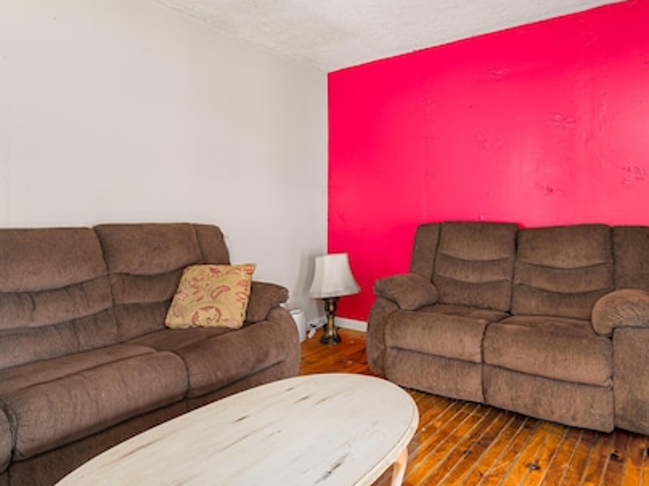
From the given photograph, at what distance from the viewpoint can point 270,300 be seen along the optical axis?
2.67 metres

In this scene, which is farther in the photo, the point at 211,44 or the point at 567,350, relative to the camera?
the point at 211,44

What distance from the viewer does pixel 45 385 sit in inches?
69.5

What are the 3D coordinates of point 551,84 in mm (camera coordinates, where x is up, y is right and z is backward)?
(1099, 1577, -2817)

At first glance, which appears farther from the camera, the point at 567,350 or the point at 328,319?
the point at 328,319

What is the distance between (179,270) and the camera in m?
2.77

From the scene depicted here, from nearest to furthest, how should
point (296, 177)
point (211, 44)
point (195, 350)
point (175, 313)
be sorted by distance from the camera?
1. point (195, 350)
2. point (175, 313)
3. point (211, 44)
4. point (296, 177)

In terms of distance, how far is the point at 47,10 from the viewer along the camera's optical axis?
244 centimetres

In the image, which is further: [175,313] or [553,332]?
[175,313]

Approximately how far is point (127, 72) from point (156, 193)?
2.50ft

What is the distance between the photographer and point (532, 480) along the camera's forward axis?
1786 mm

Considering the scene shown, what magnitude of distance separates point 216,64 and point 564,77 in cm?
247

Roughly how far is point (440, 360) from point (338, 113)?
2515mm

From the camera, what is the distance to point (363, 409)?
1.55 meters

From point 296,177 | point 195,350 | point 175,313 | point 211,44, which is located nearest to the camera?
point 195,350

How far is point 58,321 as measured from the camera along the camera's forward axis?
2.23m

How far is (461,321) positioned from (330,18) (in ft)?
7.21

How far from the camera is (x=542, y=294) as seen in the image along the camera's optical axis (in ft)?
8.64

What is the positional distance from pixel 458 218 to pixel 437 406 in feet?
4.80

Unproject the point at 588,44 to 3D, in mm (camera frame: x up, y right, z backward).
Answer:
(1318, 1755, -2652)

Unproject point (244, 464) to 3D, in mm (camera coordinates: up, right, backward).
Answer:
(-584, -201, -1257)

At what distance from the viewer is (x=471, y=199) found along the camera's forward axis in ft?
10.8

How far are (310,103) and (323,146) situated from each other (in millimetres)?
423
